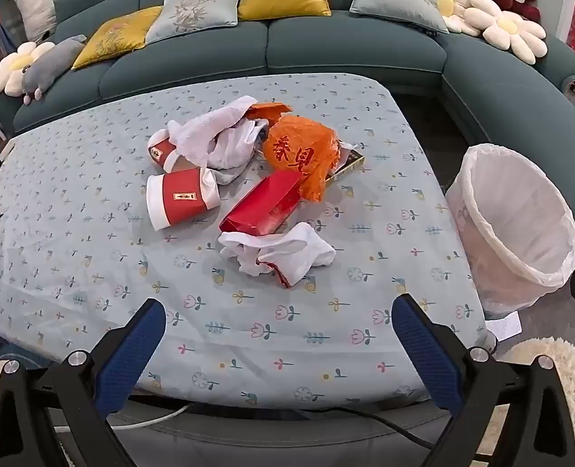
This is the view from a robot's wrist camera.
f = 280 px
> What is the direct line distance between the teal sofa @ (275, 45) and the point @ (347, 165) in m? Tell me briefly.
0.728 metres
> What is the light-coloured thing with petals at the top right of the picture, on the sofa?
It is a flower-shaped plush cushion, with white petals and a yellow-brown centre.
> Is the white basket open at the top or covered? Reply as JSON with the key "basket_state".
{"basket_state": "open"}
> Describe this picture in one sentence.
A gripper's view looks over a table with a floral-patterned cover, holding a pile of red and white items and crumpled wrappers or cloths, with a dark green sofa behind it and a white basket to the right.
> Figure out the depth difference between the point @ (347, 165) and the closer red paper cup @ (180, 199)
(Unit: m) Tell me briefly.
0.049 metres, approximately.
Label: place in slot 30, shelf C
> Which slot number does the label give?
Slot 30
